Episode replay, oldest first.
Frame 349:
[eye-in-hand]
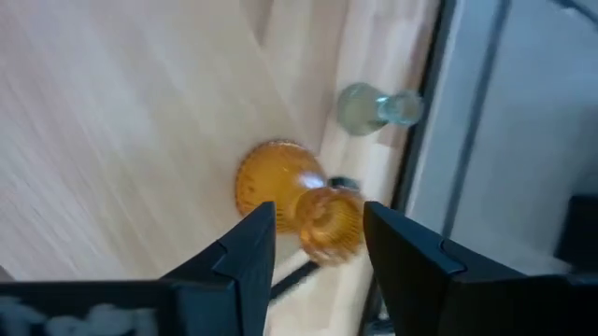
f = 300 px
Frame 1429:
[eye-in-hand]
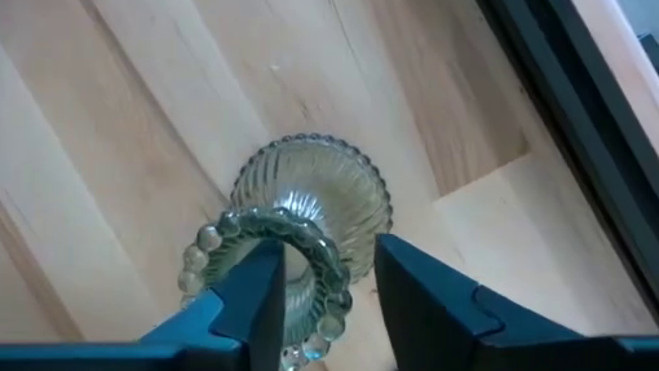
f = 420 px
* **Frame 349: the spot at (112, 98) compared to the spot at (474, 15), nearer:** The spot at (112, 98)
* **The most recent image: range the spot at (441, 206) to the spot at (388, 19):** 0.079 m
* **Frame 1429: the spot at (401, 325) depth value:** 0.091 m
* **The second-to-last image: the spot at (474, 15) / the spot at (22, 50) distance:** 0.639 m
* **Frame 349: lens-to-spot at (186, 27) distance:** 0.190 m
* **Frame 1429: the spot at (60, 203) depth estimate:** 0.191 m
